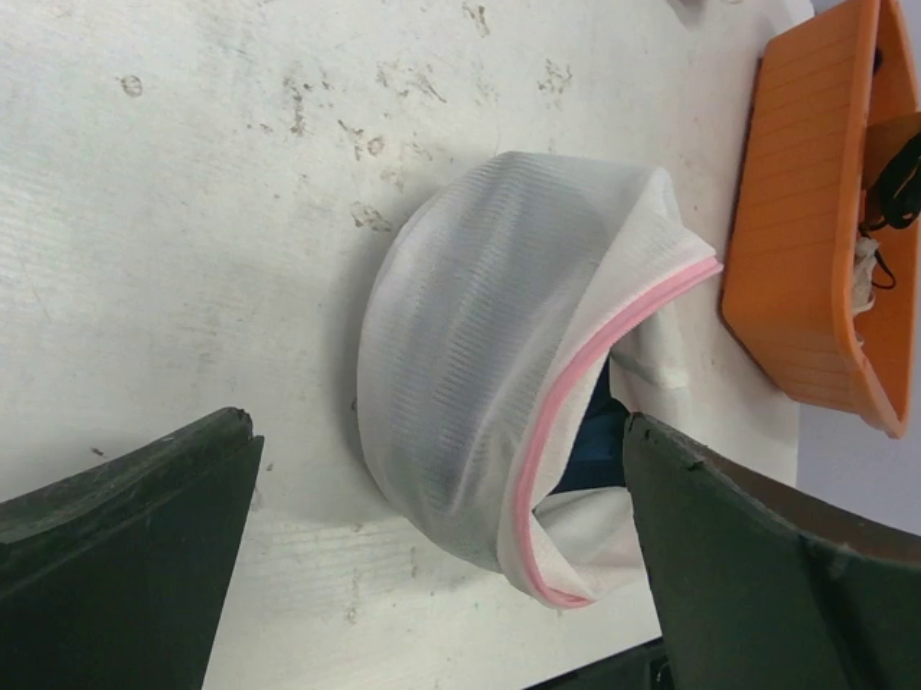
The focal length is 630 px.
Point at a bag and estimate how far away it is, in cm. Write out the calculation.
Location: (539, 258)
Edges: (477, 564), (574, 159)
Apparent span = sqrt((574 - 477)^2 + (564 - 159)^2) = 416 px
Real span: about 15.7 cm
Depth = focal length * real span / apparent span = 630 * 15.7 / 416 = 23.8 cm
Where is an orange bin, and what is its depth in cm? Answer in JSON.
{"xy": [828, 105], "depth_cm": 51.7}
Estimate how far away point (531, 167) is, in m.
0.244
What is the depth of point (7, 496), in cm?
17.5
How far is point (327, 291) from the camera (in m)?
0.253
